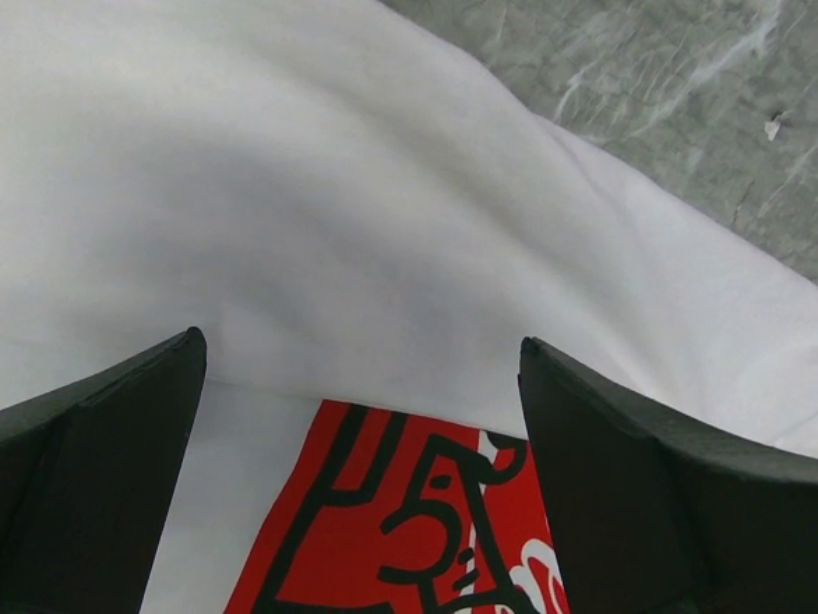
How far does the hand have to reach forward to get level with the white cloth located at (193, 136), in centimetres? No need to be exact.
5
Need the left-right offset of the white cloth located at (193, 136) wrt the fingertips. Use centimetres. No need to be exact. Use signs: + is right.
-5
